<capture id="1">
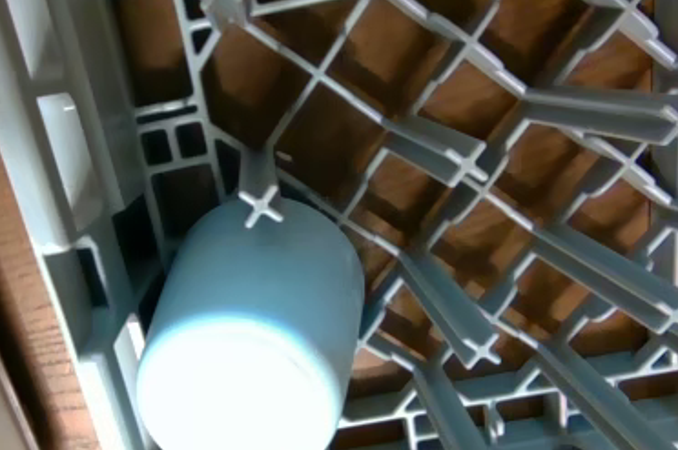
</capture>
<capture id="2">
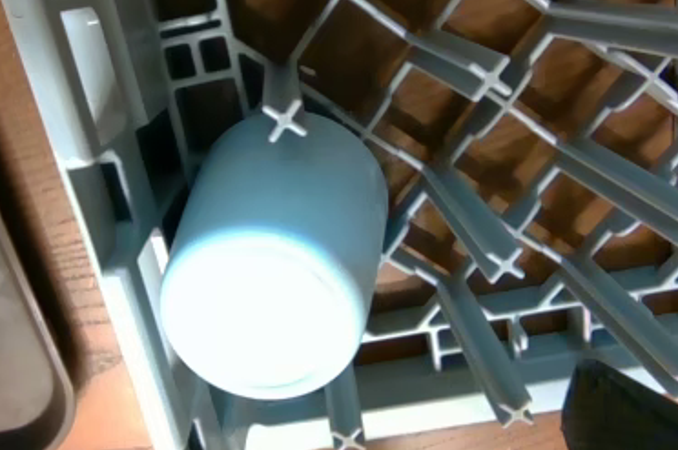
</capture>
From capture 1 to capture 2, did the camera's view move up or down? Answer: down
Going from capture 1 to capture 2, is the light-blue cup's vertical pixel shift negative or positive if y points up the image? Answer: positive
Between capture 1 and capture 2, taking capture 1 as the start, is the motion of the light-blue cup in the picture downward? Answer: no
